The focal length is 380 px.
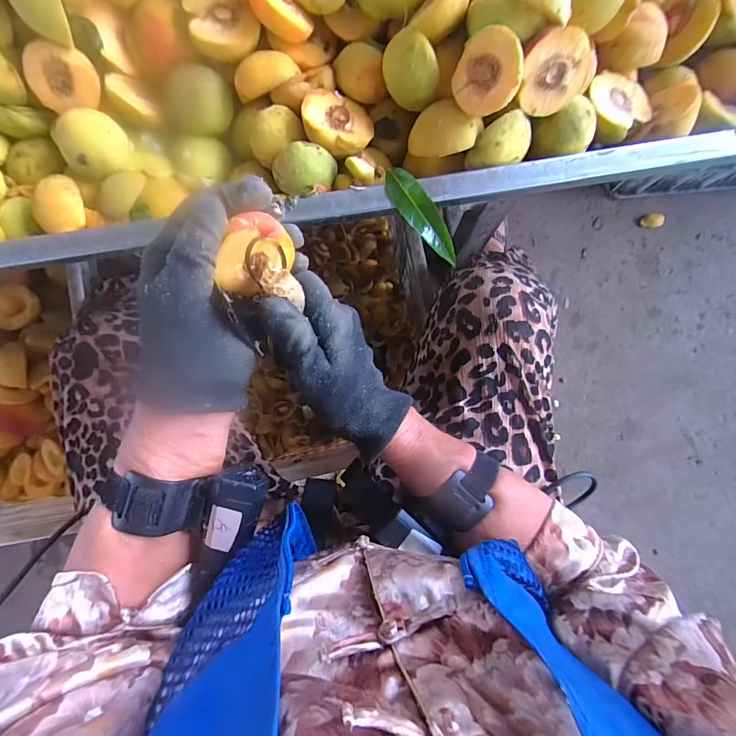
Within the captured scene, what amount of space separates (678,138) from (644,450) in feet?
1.912

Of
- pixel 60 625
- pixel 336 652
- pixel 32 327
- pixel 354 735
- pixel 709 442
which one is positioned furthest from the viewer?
pixel 709 442

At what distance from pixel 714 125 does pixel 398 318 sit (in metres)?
0.382

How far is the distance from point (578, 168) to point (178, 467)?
38.3 cm

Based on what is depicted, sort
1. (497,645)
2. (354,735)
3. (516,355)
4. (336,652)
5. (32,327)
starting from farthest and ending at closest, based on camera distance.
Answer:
(32,327) → (516,355) → (336,652) → (497,645) → (354,735)

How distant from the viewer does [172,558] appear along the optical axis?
0.834 ft

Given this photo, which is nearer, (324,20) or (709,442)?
(324,20)

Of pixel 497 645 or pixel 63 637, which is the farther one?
pixel 63 637

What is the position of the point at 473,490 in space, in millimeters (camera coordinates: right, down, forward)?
(76, 89, 274)

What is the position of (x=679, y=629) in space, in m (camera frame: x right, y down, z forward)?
(0.172, 0.144, 0.209)

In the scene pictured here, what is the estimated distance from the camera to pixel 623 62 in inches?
12.93

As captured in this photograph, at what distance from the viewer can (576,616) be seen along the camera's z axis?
9.34 inches

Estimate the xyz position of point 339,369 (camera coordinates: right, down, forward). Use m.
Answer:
(-0.019, 0.001, 0.255)

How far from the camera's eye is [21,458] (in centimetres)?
62.7

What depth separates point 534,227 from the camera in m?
0.753

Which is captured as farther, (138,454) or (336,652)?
(138,454)

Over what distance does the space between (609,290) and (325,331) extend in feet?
2.232

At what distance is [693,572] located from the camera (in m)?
0.700

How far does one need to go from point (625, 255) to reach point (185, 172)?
0.760 metres

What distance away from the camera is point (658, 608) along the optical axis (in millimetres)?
227

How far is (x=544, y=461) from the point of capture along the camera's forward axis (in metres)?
0.341

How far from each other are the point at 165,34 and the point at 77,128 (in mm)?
112

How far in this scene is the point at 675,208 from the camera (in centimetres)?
71.2
